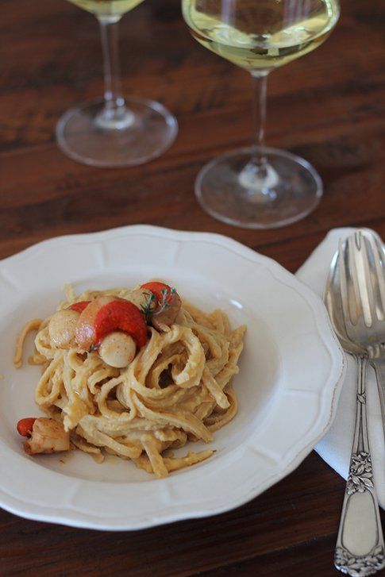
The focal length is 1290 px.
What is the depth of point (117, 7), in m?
0.914
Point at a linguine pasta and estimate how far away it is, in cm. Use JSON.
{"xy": [143, 389], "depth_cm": 67.3}
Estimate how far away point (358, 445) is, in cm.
68.4
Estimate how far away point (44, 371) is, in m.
0.726
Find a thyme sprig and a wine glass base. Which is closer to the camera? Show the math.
Thyme sprig: pixel (159, 305), depth ≈ 68.8 cm
Wine glass base: pixel (256, 191), depth ≈ 92.0 cm
Comparison: 68.8 < 92.0
Closer: thyme sprig
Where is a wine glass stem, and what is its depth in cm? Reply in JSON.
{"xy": [112, 78], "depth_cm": 100.3}
